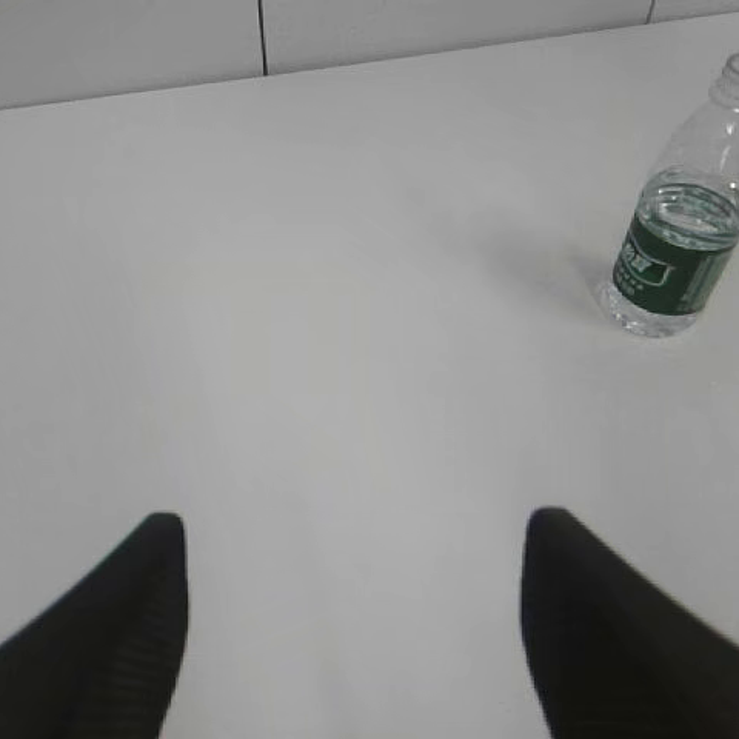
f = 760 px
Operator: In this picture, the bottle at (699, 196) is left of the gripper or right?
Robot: Right.
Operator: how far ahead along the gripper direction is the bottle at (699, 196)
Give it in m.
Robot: 0.327 m.
